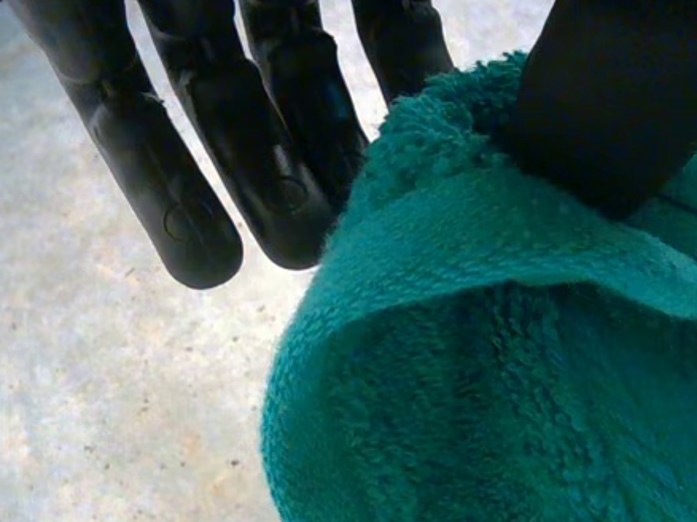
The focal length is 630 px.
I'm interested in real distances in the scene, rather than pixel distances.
How far from pixel 18,441 is pixel 261,358? A rough figure will do. Don't use digits.
thirteen inches
Where along the depth axis is pixel 233,416, counting from the camera? A rough figure will do. Don't use digits.
thirty inches
Give me the range from the camera to pixel 18,441. A rough figure will do. Don't use digits.
thirty-one inches
Could you estimate how far pixel 261,358 is from the camera? A rough figure will do. Don't use digits.
thirty-two inches
Find the depth of pixel 234,307. A rough figure will do. Don't use digits.
thirty-three inches
Judge whether pixel 24,468 lies more than 70 inches away from the camera.
no
Where along the depth axis is pixel 255,309, counting from the camera? A rough figure will do. Don't use digits.
thirty-three inches
Pixel 255,309 and pixel 225,409: distance? A rough figure will do. Don't use digits.
five inches
